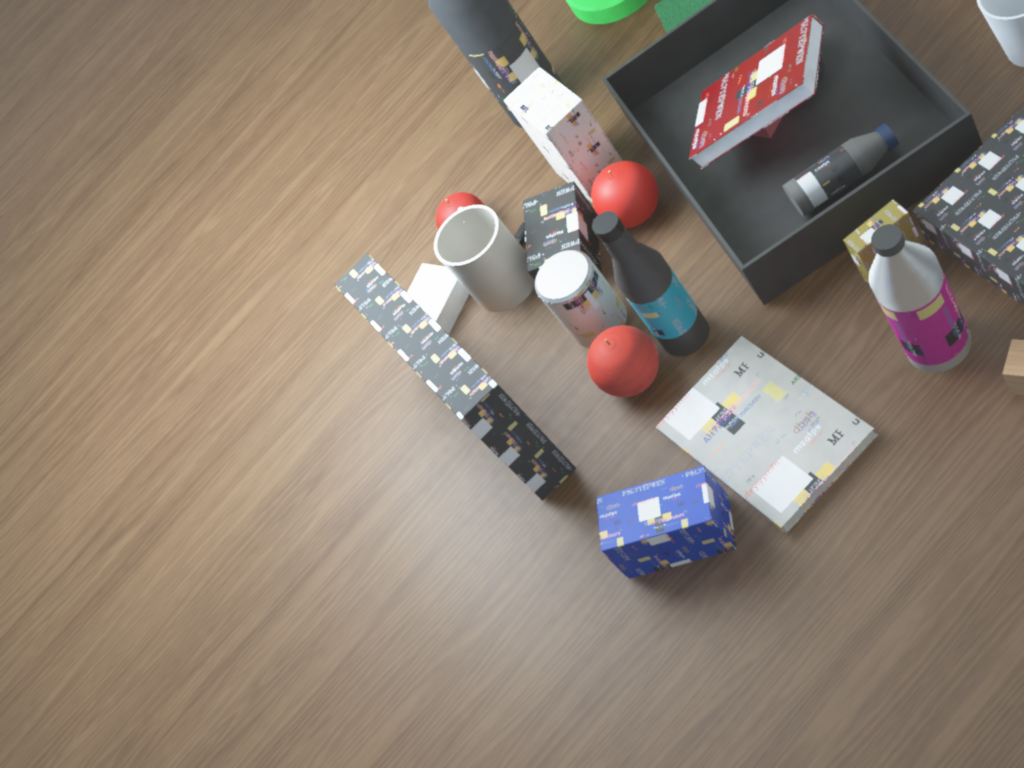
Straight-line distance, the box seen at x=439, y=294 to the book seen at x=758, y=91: 48 centimetres.
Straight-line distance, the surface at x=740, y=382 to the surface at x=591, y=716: 40 centimetres.
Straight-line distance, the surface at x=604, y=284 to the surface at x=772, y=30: 45 centimetres.
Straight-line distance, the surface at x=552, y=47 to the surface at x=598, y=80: 12 centimetres.
